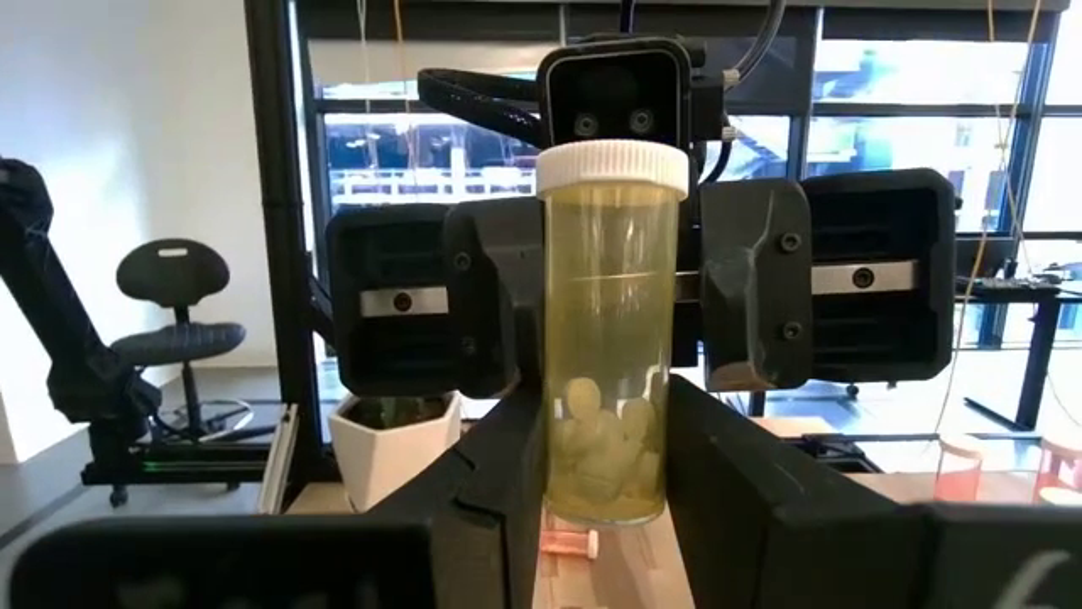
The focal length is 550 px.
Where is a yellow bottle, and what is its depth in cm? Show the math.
Pixel: (611, 180)
Endpoints: (613, 141), (613, 523)
Apparent size = 523 - 141 = 382 px
Real size: about 6.4 cm
Depth = focal length * real size / apparent size = 550 * 6.4 / 382 = 9.2 cm
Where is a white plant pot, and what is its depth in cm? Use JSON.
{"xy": [384, 455], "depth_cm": 55.3}
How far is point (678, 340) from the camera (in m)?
0.168
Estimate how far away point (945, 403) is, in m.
3.066
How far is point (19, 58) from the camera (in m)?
2.354
